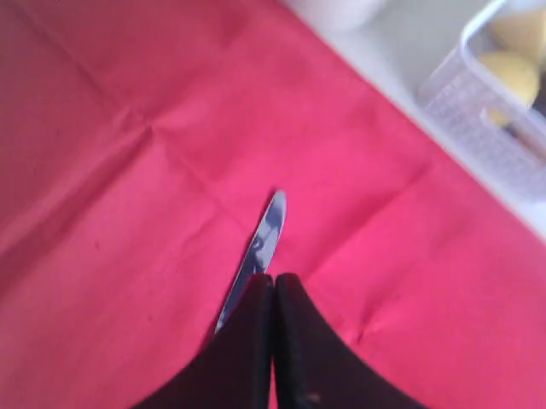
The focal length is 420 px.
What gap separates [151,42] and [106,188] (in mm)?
113

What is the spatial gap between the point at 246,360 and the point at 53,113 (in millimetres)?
280

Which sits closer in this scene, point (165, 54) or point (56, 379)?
point (56, 379)

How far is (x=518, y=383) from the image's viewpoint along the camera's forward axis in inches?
10.82

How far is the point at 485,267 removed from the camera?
0.942ft

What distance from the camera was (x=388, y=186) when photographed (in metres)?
0.296

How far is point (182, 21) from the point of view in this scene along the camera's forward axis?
1.034 feet

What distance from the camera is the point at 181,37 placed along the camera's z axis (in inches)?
12.32

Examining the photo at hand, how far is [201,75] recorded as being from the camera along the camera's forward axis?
1.011ft

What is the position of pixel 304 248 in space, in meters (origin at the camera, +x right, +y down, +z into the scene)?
(0.023, 0.042, 0.288)

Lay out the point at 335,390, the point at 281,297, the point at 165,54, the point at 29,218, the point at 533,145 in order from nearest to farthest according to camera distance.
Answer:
1. the point at 335,390
2. the point at 281,297
3. the point at 533,145
4. the point at 29,218
5. the point at 165,54

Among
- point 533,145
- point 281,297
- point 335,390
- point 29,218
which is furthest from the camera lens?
point 29,218

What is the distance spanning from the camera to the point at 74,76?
304 millimetres

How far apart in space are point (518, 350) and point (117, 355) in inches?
10.25

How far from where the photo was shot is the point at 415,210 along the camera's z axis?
11.56 inches

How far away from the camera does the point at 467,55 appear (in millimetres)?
236

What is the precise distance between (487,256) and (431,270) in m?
0.039

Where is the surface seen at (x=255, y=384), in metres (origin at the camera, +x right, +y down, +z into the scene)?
(-0.002, 0.031, 0.066)

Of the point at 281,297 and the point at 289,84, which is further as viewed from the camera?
the point at 289,84

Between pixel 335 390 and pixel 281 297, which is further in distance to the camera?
pixel 281 297

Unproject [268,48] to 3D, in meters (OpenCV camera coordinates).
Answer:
(-0.002, -0.103, 0.312)

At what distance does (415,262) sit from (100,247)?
0.213 metres

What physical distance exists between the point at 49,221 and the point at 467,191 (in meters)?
0.285
